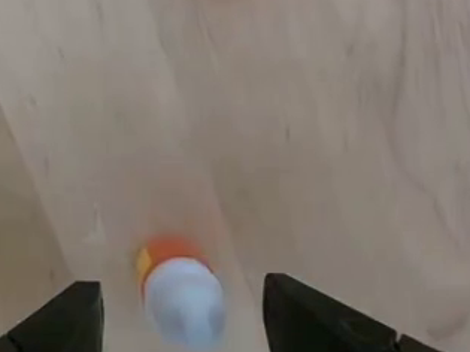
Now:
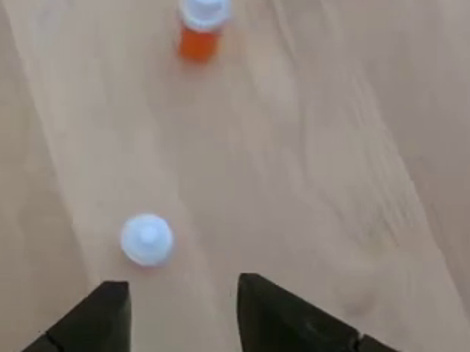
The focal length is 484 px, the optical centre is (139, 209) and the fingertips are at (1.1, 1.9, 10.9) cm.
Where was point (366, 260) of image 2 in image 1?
[465, 271]
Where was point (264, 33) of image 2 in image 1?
out of view
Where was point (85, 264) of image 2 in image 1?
[68, 271]
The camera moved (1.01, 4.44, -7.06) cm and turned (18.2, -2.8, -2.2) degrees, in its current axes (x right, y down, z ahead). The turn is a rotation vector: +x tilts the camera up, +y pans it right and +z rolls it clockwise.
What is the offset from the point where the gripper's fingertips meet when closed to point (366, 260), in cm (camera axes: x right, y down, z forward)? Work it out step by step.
Same point in image 1: (465, 271)
Lens distortion: small
Corrected for the turn = (465, 271) rotated by (-18.2, 2.8, 2.2) degrees = (532, 461)
Disparity in y = 461 - 260 = 201 px
Pixels from centre = 461 - 209 = 252 px
Depth = (focal length · move down - pixels from centre · move ahead) / disparity = (484 · 4.44 - 252 · (-7.06)) / 201 = (2148.96 - (-1779.12)) / 201 = 3928.08 / 201 = 19.5 cm
Right of the camera = (x - centre x) · depth / focal length = (366 - 139) · 19.5 / 484 = 9.1 cm
Down from the camera = (y - centre y) · depth / focal length = (260 - 209) · 19.5 / 484 = 2.1 cm
Offset = (right, down, depth) - fingertips = (9.1, 2.1, 19.5) - (1.1, 1.9, 10.9) = (8.0, 0.2, 8.6) cm
Between the fingers? no
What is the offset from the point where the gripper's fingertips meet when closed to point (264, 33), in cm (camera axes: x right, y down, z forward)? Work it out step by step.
Same point in image 1: out of view, so can't triangulate
Depth ≈ 21.2 cm
Right of the camera = (x - centre x) · depth / focal length = (264 - 139) · 21.2 / 484 = 5.5 cm
Down from the camera = (y - centre y) · depth / focal length = (33 - 209) · 21.2 / 484 = -7.7 cm
Offset = (right, down, depth) - fingertips = (5.5, -7.7, 21.2) - (1.1, 1.9, 10.9) = (4.4, -9.6, 10.3) cm
Between the fingers? no
